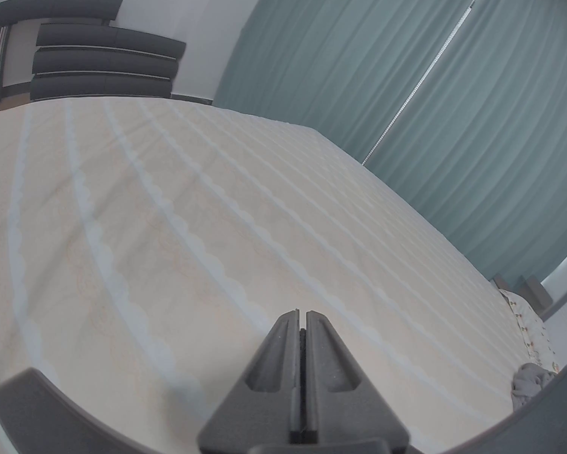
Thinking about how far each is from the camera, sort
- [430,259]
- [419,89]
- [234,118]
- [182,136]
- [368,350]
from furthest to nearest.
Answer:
[419,89], [234,118], [430,259], [182,136], [368,350]

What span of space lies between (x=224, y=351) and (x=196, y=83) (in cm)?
220.3

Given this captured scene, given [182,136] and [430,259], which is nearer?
[182,136]

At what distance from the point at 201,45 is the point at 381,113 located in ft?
5.363

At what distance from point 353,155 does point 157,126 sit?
1.238 metres

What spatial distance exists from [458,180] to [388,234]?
1024mm

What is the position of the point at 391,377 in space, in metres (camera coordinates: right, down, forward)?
(0.109, 0.160, 0.157)

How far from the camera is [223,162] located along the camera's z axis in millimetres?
306

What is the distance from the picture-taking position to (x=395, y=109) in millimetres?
989

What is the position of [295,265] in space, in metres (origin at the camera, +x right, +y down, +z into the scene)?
(0.014, 0.044, 0.219)

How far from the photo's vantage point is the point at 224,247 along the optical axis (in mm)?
192

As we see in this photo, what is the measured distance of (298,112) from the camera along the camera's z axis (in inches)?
53.22

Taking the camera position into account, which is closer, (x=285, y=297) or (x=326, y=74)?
(x=285, y=297)

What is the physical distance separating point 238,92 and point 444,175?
1838mm

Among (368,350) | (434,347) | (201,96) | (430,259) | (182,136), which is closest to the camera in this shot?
(368,350)

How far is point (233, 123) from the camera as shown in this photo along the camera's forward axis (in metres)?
0.471

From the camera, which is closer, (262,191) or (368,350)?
(368,350)

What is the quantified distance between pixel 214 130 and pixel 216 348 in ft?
1.333

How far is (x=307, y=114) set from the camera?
51.87 inches

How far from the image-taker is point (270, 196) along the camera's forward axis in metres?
0.299

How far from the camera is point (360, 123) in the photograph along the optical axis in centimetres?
114.5

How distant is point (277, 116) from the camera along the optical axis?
1458mm

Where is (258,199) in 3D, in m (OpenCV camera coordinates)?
(-0.036, -0.039, 0.277)
